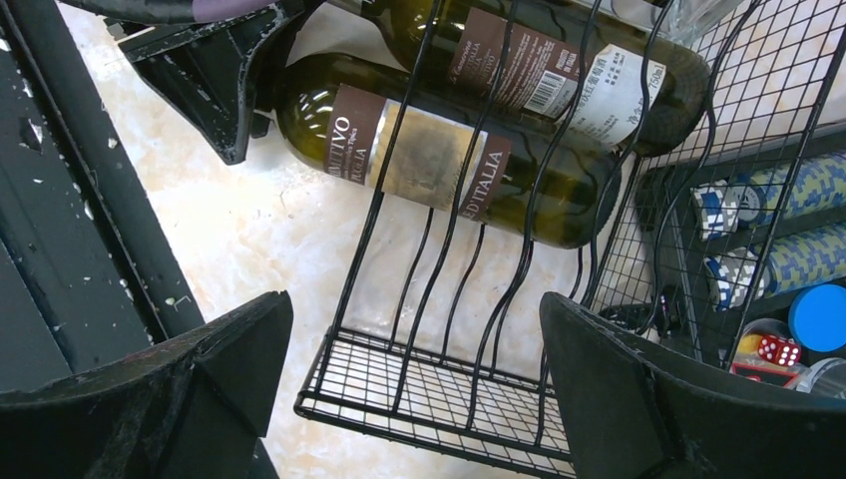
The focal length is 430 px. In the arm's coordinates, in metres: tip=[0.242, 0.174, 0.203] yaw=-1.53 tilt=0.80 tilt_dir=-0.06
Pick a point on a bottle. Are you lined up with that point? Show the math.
Bottle: at (339, 92)
Spot straight below the gripper: (390, 251)
Offset right in the picture ≈ -0.032 m
Offset up in the picture ≈ 0.097 m
Picture right, in the arm's axes = (cos(yaw), sin(yaw)) = (cos(-1.53), sin(-1.53)) = (0.041, -0.999)
Picture up, in the arm's axes = (-sin(yaw), cos(yaw)) = (0.999, 0.041)
Move = offset right × picture right + offset up × picture up = -0.032 × (0.041, -0.999) + 0.097 × (0.999, 0.041) = (0.096, 0.036) m
New position = tip + move = (0.242, 0.174) + (0.096, 0.036) = (0.338, 0.210) m
Length of the move = √(0.096² + 0.036²) = 0.103 m
Lined up (within 0.02 m)? 0.103 ≥ 0.02, so no
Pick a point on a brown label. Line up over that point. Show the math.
Brown label: at (539, 82)
Spot straight below the gripper: (390, 251)
Offset right in the picture ≈ 0.087 m
Offset up in the picture ≈ 0.110 m
Picture right, in the arm's axes = (cos(yaw), sin(yaw)) = (cos(-1.53), sin(-1.53)) = (0.041, -0.999)
Picture up, in the arm's axes = (-sin(yaw), cos(yaw)) = (0.999, 0.041)
Move = offset right × picture right + offset up × picture up = 0.087 × (0.041, -0.999) + 0.110 × (0.999, 0.041) = (0.113, -0.082) m
New position = tip + move = (0.242, 0.174) + (0.113, -0.082) = (0.355, 0.092) m
Length of the move = √(0.113² + (-0.082)²) = 0.140 m
Already lined up (within 0.02 m)? 0.140 ≥ 0.02, so no
